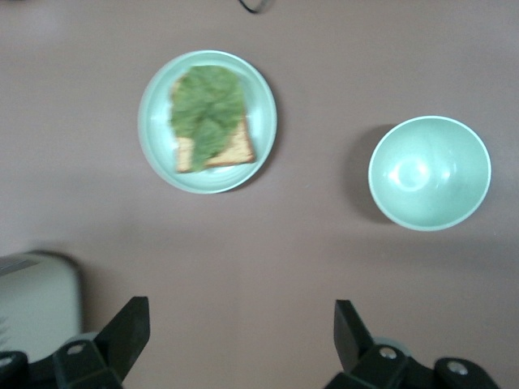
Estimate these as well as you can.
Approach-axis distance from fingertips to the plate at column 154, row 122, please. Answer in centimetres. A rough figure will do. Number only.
31
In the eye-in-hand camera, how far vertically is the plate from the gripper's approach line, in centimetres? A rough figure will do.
up by 15
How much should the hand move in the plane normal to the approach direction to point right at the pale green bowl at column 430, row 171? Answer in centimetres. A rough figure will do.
right by 23, up by 8
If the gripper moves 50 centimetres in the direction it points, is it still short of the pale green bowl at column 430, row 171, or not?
no
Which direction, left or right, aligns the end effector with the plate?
left
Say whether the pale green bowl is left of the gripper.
no
